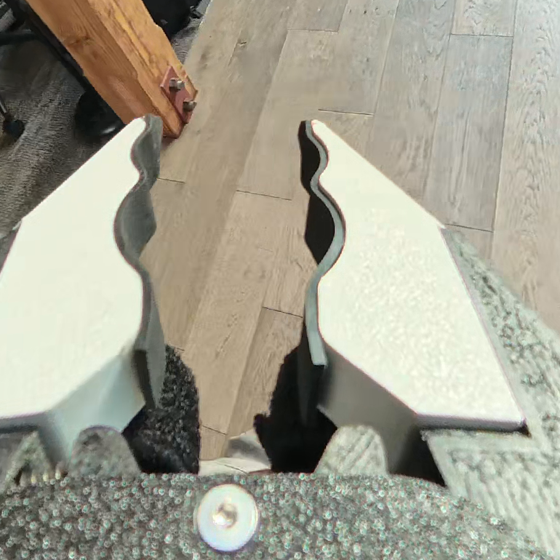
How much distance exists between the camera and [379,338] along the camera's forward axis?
0.078 m

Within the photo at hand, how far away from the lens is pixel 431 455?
0.067 metres

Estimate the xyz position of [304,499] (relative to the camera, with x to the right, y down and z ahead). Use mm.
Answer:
(2, 21, 57)

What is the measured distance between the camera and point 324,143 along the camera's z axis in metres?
0.116

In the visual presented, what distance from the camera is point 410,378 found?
0.073m

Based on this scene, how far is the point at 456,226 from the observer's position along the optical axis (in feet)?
4.111

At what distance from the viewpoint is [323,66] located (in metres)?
1.456

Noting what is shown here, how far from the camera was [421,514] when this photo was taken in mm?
58

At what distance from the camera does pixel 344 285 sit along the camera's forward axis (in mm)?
85

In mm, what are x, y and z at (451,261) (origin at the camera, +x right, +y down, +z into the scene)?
(29, -5, 90)

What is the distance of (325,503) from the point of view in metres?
0.057
